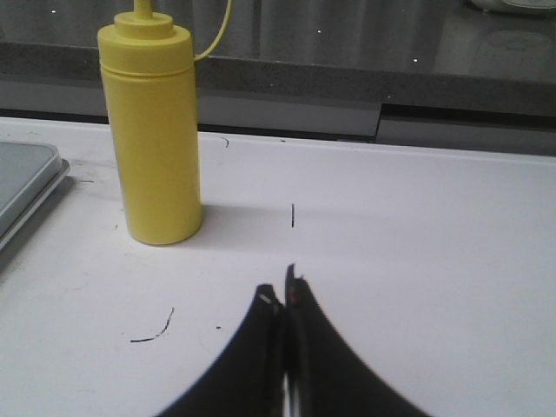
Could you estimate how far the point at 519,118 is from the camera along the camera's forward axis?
522 mm

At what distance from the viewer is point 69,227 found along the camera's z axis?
1.203 ft

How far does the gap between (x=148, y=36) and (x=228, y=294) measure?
18.4 cm

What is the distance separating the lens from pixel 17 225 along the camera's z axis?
0.333 m

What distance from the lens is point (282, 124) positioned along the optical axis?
539 mm

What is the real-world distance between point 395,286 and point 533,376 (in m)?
0.103

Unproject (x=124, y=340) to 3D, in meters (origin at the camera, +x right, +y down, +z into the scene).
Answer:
(-0.097, 0.091, 0.276)

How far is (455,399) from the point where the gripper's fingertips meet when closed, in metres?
0.197

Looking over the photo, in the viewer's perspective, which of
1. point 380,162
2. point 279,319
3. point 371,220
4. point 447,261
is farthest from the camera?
point 380,162

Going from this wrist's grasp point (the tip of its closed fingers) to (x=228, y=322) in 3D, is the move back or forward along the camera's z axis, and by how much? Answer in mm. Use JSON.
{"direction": "forward", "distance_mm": 177}

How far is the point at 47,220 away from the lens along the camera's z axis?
0.373 metres

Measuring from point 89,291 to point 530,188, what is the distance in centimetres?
45.0

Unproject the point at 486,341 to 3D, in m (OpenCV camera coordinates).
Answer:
(0.145, 0.098, 0.295)

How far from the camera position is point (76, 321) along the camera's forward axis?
28.6 cm

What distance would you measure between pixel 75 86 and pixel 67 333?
1.093 ft

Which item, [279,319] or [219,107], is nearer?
[279,319]

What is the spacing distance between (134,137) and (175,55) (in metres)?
0.063

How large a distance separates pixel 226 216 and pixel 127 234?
0.284 ft

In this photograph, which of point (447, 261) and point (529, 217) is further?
point (529, 217)

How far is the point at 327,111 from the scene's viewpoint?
52.5 centimetres

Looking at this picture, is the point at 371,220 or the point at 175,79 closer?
the point at 175,79

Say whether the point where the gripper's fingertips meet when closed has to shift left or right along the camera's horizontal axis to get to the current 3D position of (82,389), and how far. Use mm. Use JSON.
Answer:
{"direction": "left", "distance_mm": 113}

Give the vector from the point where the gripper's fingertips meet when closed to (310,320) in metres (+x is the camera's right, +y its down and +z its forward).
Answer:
(0.004, -0.006, -0.026)

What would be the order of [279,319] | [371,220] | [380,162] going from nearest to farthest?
[279,319], [371,220], [380,162]

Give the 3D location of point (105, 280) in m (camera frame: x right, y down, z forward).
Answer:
(-0.126, 0.060, 0.319)

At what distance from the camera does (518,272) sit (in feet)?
1.172

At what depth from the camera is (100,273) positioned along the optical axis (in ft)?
1.064
